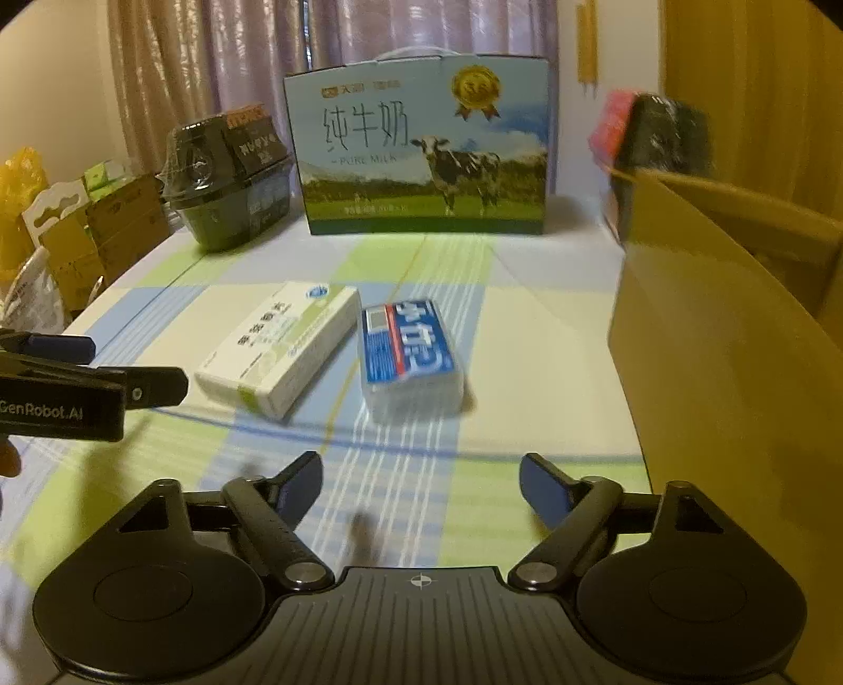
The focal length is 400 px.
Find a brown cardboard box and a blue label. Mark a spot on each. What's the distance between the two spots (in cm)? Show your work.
Brown cardboard box: at (127, 224), depth ~ 89.4 cm
Blue label: at (405, 343), depth ~ 22.5 cm
Offset in the image plane ~ 95.9 cm
Depth offset = 89.4 - 22.5 = 66.9 cm
Distance = sqrt(offset in the image plane**2 + depth offset**2) = sqrt(95.9**2 + 66.9**2) = 116.9 cm
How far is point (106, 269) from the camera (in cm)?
82.4
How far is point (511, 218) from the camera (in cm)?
39.0
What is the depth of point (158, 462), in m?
0.21
